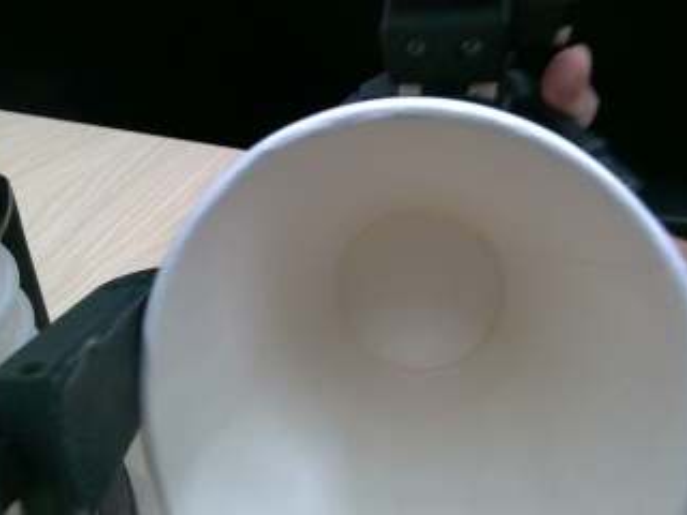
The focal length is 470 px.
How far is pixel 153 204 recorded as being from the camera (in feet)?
1.27

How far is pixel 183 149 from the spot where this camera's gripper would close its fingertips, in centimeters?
45.5

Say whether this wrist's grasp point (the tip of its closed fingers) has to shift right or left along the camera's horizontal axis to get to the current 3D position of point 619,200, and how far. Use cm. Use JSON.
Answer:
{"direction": "right", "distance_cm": 3.1}

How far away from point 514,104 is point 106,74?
0.86m

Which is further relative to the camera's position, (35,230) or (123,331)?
(35,230)

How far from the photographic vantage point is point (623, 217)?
6.6 cm

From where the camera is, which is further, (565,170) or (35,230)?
(35,230)

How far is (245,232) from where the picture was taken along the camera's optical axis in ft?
0.26

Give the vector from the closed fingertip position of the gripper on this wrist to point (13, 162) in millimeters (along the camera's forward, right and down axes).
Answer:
(309, -314, -97)

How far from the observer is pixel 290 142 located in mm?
67

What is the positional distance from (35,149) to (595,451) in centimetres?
53.4

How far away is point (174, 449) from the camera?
7.6 centimetres

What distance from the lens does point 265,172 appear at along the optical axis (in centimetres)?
7.0

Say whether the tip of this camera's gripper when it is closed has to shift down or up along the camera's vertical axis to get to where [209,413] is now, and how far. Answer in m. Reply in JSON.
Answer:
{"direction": "down", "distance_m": 0.021}

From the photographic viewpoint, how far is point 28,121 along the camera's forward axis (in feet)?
1.69

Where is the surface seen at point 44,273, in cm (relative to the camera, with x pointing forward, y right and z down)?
(28.5, -18.8, 1.0)

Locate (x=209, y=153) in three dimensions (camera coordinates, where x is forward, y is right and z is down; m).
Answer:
(0.511, -0.149, -0.115)

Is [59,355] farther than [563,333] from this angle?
No

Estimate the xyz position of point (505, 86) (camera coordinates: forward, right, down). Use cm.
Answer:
(18.7, 6.5, -6.8)

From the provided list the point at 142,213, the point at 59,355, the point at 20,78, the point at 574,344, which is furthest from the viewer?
the point at 20,78

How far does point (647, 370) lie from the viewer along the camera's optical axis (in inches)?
2.75

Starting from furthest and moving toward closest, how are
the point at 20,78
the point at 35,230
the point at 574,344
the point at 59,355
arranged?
the point at 20,78, the point at 35,230, the point at 574,344, the point at 59,355

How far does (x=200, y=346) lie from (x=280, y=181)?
33mm

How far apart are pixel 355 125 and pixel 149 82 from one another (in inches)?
34.83

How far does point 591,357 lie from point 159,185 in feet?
1.35

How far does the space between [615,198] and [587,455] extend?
1.69 inches

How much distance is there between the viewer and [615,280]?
0.07m
